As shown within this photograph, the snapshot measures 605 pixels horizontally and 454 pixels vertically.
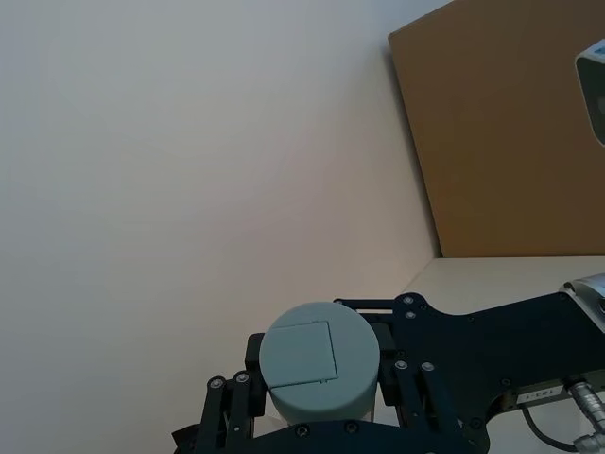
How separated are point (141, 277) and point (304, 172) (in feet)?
1.017

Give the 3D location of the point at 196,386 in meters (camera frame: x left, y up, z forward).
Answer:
(0.131, -0.200, 0.449)

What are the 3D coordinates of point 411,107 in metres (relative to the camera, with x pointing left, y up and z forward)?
(-0.244, 0.259, 0.842)

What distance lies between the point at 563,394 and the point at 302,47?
0.613m

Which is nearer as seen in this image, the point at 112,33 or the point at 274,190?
the point at 112,33

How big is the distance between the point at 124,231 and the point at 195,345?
6.37 inches

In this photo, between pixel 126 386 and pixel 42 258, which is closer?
pixel 42 258

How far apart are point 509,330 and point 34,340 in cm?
38.9

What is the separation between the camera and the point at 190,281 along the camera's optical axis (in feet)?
1.501

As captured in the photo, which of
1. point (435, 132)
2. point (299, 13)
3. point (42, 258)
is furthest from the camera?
point (435, 132)

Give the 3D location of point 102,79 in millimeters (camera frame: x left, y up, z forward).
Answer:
(220, 154, 403)

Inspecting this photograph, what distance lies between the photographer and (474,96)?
0.754m

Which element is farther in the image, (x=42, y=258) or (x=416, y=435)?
(x=42, y=258)

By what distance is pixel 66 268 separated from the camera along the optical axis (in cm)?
36.5

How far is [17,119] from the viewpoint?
0.346m

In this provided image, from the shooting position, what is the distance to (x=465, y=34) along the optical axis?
0.733 meters

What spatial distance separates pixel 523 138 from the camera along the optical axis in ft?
2.369

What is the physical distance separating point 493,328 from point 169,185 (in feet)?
1.252

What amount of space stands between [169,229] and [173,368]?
0.162m

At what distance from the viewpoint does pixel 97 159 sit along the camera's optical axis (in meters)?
0.394

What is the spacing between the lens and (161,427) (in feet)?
1.360

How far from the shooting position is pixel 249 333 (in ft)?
1.675

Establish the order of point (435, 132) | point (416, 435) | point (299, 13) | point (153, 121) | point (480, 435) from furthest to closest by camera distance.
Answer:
1. point (435, 132)
2. point (299, 13)
3. point (153, 121)
4. point (480, 435)
5. point (416, 435)
